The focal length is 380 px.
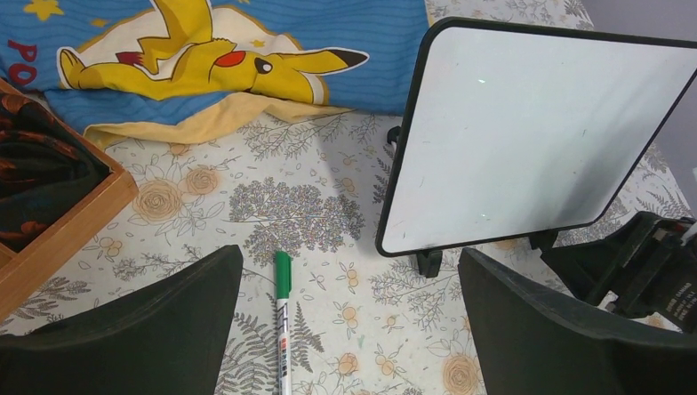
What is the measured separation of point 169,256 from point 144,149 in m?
0.10

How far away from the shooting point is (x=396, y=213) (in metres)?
0.33

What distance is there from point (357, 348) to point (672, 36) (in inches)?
28.37

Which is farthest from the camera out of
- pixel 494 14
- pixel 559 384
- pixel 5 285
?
pixel 494 14

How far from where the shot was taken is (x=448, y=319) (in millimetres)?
381

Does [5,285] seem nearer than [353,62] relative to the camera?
Yes

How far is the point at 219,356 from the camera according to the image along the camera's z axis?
0.13m

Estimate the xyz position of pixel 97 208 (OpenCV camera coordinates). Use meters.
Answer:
(-0.188, 0.008, 0.288)

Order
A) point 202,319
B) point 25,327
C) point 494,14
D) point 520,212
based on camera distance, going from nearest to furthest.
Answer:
point 202,319
point 25,327
point 520,212
point 494,14

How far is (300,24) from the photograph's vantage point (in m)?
0.44

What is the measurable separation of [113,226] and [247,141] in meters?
0.14

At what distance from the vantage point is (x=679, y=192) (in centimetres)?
57.7

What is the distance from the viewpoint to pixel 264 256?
347 mm

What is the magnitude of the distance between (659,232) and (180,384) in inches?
14.17

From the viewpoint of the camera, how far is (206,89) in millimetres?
368

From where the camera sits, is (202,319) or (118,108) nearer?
(202,319)

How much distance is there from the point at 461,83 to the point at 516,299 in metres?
0.21

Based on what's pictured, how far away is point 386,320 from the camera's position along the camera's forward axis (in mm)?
361

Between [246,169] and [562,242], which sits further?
[562,242]

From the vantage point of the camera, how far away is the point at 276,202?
36.9 cm

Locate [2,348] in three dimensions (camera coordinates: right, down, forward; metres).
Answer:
(-0.044, 0.019, 0.049)

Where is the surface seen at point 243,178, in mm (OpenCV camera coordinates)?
(-100, -18, 367)

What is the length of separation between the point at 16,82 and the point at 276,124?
0.694 feet
